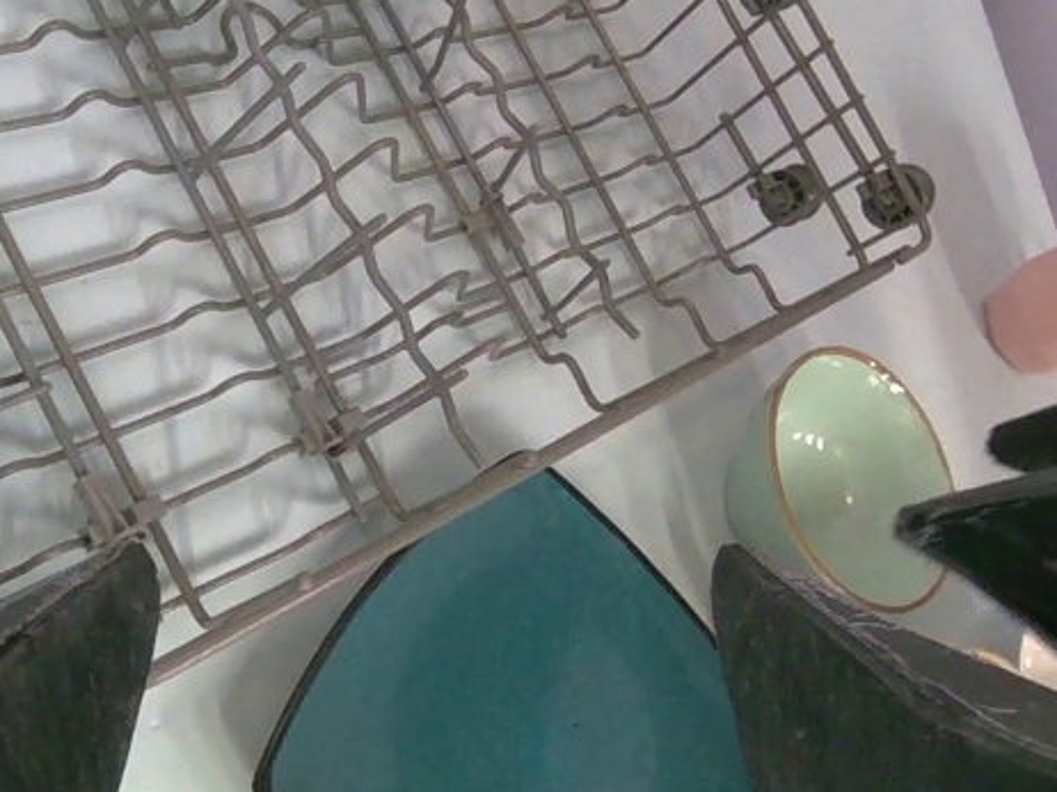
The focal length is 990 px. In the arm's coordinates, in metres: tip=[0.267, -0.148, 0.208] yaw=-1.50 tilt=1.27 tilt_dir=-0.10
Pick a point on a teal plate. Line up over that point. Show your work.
Teal plate: at (504, 786)
Going straight down, the gripper lands at: (130, 694)
Error right in the image ≈ 0.134 m
Error up in the image ≈ -0.028 m
Image right, in the arm's axes = (cos(yaw), sin(yaw)) = (cos(-1.50), sin(-1.50)) = (0.071, -0.997)
Image up, in the arm's axes = (-sin(yaw), cos(yaw)) = (0.997, 0.071)
Move = error right × image right + error up × image up = 0.134 × (0.071, -0.997) + (-0.028) × (0.997, 0.071) = (-0.018, -0.136) m
Target = tip + move = (0.267, -0.148) + (-0.018, -0.136) = (0.249, -0.284) m
Length of the move = √((-0.018)² + (-0.136)²) = 0.137 m
Lined up already (within 0.02 m)? 0.137 ≥ 0.02, so no
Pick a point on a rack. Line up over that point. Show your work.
Rack: at (147, 243)
Going straight down, the gripper lands at: (130, 694)
Error right in the image ≈ -0.012 m
Error up in the image ≈ 0.157 m
Image right, in the arm's axes = (cos(yaw), sin(yaw)) = (cos(-1.50), sin(-1.50)) = (0.071, -0.997)
Image up, in the arm's axes = (-sin(yaw), cos(yaw)) = (0.997, 0.071)
Move = error right × image right + error up × image up = -0.012 × (0.071, -0.997) + 0.157 × (0.997, 0.071) = (0.156, 0.023) m
Target = tip + move = (0.267, -0.148) + (0.156, 0.023) = (0.423, -0.125) m
Length of the move = √(0.156² + 0.023²) = 0.158 m
Lined up already (within 0.02 m)? 0.158 ≥ 0.02, so no
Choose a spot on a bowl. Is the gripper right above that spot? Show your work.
Bowl: at (843, 458)
Going straight down, the gripper lands at: (130, 694)
Error right in the image ≈ 0.319 m
Error up in the image ≈ 0.123 m
Image right, in the arm's axes = (cos(yaw), sin(yaw)) = (cos(-1.50), sin(-1.50)) = (0.071, -0.997)
Image up, in the arm's axes = (-sin(yaw), cos(yaw)) = (0.997, 0.071)
Move = error right × image right + error up × image up = 0.319 × (0.071, -0.997) + 0.123 × (0.997, 0.071) = (0.145, -0.309) m
Target = tip + move = (0.267, -0.148) + (0.145, -0.309) = (0.412, -0.457) m
Length of the move = √(0.145² + (-0.309)²) = 0.341 m
Lined up (within 0.02 m)? 0.341 ≥ 0.02, so no
